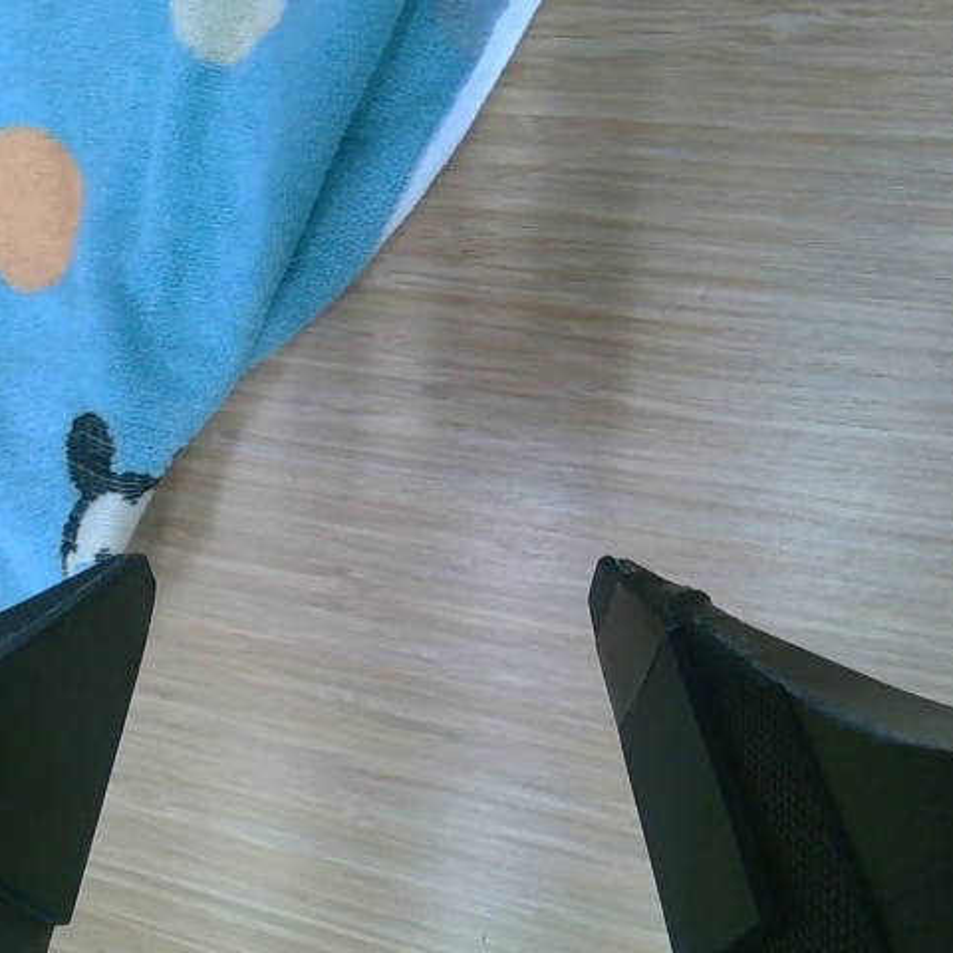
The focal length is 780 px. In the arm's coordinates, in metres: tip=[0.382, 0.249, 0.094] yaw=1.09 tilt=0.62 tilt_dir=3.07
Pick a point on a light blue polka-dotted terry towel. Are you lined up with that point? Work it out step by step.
Light blue polka-dotted terry towel: at (108, 199)
Going straight down, the gripper lands at: (447, 459)
Gap right in the image ≈ -0.094 m
Gap up in the image ≈ 0.070 m
Image right, in the arm's axes = (cos(yaw), sin(yaw)) = (cos(1.09), sin(1.09)) = (0.462, 0.887)
Image up, in the arm's axes = (-sin(yaw), cos(yaw)) = (-0.887, 0.462)
Move = gap right * image right + gap up * image up = -0.094 * (0.462, 0.887) + 0.070 * (-0.887, 0.462) = (-0.106, -0.051) m
Target = tip + move = (0.382, 0.249) + (-0.106, -0.051) = (0.276, 0.198) m
Distance to move = sqrt((-0.106)^2 + (-0.051)^2) = 0.118 m
Lined up (within 0.02 m)? 0.118 >= 0.02, so no
